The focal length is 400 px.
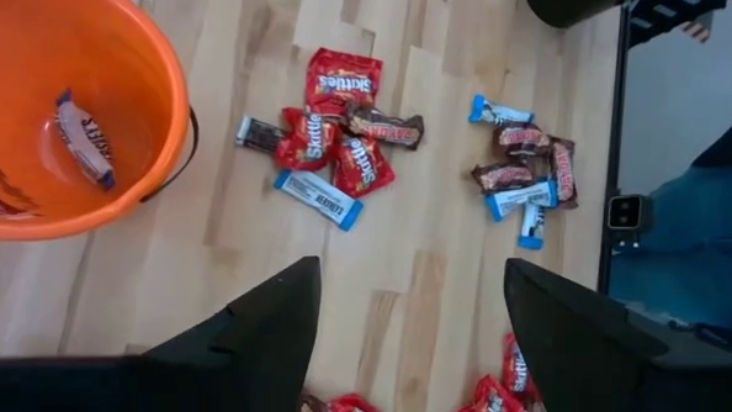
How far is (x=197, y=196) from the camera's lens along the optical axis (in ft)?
1.27

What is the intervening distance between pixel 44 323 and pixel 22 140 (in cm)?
15.4

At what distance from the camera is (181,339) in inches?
2.52

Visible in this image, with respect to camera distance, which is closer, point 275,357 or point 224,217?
point 275,357

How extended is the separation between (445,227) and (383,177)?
9.7 centimetres

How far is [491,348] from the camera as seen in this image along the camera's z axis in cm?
47.2

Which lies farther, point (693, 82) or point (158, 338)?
point (693, 82)

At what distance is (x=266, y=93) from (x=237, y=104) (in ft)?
0.10

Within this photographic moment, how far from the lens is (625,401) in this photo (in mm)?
61

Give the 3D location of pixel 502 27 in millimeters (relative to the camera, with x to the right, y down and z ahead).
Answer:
(177, -232, 511)

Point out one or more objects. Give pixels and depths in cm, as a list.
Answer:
- blue-and-white bar (85, 133): 34.3 cm

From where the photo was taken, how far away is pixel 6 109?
0.31 meters

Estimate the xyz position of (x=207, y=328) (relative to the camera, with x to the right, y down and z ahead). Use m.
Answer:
(-0.026, 0.020, 0.067)

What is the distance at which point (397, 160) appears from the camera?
0.45m

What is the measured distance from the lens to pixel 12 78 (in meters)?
0.30

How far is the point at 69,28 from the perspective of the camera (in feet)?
0.94

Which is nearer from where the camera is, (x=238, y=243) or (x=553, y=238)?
(x=238, y=243)

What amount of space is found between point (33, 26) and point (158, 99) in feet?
0.28
